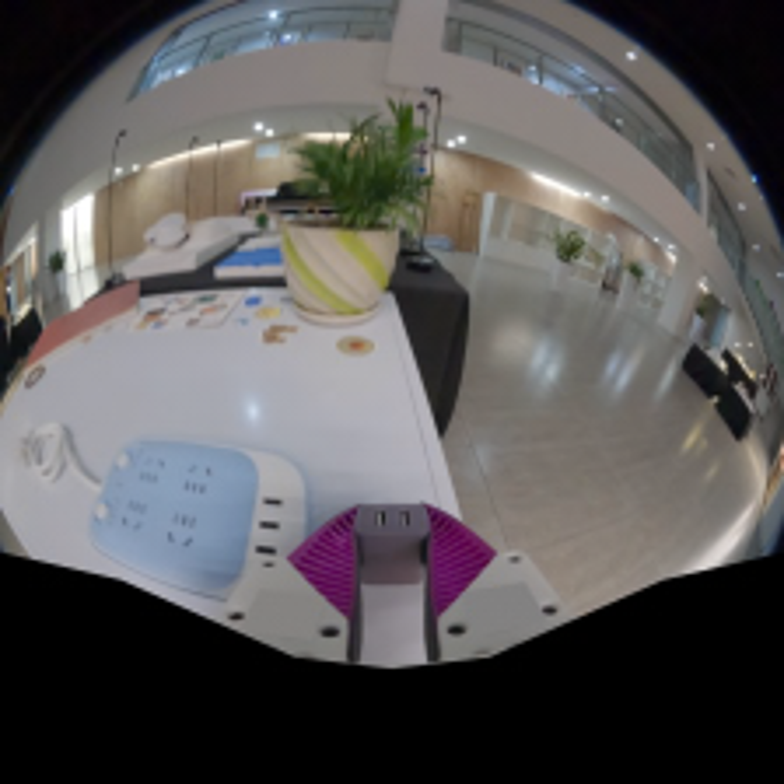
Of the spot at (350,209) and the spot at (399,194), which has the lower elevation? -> the spot at (350,209)
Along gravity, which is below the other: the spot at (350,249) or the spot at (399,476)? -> the spot at (399,476)
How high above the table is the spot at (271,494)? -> 2 centimetres
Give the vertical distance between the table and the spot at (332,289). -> 7 centimetres
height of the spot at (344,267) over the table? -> 10 centimetres
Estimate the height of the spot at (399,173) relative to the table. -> 24 centimetres
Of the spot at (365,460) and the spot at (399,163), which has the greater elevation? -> the spot at (399,163)
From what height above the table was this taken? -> 21 centimetres
